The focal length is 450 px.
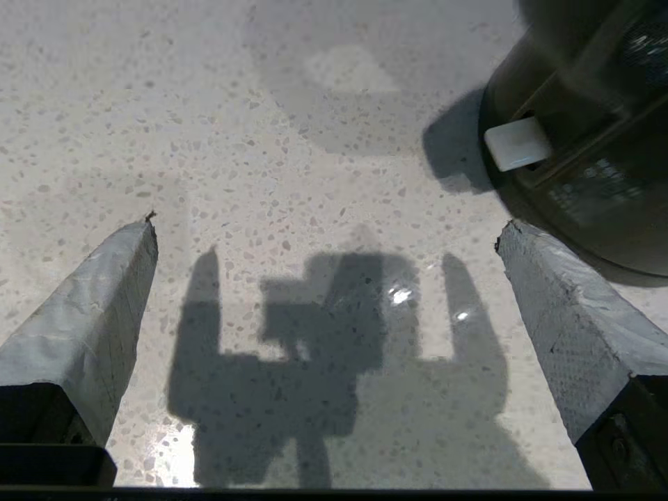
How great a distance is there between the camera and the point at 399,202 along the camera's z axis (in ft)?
0.70

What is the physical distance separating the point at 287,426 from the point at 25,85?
0.20 meters

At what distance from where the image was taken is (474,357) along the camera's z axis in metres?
0.19

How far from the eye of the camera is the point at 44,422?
6.6cm

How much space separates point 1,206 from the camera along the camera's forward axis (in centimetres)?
18.2

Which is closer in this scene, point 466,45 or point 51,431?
point 51,431

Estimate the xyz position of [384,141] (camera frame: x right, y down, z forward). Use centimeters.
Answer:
(2.4, -5.3, 22.5)

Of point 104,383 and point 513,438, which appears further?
point 513,438

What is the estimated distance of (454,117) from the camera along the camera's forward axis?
0.772ft

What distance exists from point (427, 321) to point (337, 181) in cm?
7.5

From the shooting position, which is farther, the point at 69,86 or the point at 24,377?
the point at 69,86

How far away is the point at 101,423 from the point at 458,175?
0.19 metres

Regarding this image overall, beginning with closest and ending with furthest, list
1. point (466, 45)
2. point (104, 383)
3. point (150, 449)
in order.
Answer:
1. point (104, 383)
2. point (150, 449)
3. point (466, 45)

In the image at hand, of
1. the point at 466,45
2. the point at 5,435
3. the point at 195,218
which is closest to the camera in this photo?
the point at 5,435

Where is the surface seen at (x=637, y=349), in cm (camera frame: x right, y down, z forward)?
(5.3, 1.8, 8.4)

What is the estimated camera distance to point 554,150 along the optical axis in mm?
176

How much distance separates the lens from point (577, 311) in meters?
0.10

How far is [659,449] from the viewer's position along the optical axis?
0.07 m

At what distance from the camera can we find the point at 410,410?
0.18 m

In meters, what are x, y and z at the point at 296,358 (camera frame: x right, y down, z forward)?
(-0.015, 0.044, 0.182)

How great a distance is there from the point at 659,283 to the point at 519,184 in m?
0.08
